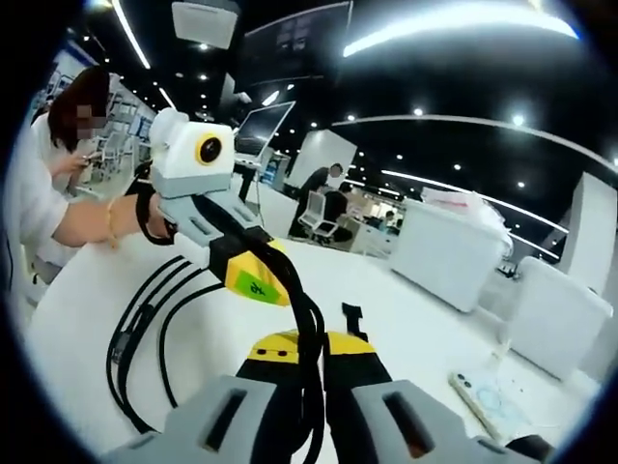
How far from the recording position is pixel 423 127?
10.102 ft

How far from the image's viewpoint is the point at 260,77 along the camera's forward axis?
0.66 metres

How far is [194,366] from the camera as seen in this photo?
0.12 meters

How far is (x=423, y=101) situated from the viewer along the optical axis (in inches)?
93.90

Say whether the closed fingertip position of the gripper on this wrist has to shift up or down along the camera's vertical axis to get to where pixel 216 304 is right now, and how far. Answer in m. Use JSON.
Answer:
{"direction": "down", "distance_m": 0.031}

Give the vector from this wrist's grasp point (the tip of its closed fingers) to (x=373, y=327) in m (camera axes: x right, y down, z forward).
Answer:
(0.075, 0.098, 0.172)

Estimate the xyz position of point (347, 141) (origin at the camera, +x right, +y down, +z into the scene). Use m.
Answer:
(0.737, -2.471, 5.119)

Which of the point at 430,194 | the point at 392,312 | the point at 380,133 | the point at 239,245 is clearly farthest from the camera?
the point at 380,133

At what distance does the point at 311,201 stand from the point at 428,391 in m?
3.33

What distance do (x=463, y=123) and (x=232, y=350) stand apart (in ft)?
12.15

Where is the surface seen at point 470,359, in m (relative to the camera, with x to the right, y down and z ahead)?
(0.285, 0.239, 0.250)

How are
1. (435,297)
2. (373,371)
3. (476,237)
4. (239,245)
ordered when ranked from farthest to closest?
(435,297) → (476,237) → (239,245) → (373,371)

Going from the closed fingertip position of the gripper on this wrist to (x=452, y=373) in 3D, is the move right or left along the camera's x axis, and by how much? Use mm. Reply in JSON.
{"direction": "right", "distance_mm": 189}

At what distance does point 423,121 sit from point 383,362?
3.88 metres

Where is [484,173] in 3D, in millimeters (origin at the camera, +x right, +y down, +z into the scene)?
(3480, -1255, 3149)

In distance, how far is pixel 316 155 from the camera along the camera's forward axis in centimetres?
491.6

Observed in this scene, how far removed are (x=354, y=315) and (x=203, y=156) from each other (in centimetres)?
30.2

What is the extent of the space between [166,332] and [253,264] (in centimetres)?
12.4

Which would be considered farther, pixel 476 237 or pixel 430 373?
pixel 476 237

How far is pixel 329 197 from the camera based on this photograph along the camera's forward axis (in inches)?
124.30

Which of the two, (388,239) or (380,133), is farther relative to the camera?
(380,133)

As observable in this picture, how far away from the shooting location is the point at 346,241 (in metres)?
3.36

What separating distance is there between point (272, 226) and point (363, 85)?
2.70 meters

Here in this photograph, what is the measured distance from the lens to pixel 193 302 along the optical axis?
19.6 cm

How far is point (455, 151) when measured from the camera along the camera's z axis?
3194mm

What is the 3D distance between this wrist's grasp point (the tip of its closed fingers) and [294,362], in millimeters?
61

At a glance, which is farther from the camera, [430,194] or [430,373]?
[430,194]
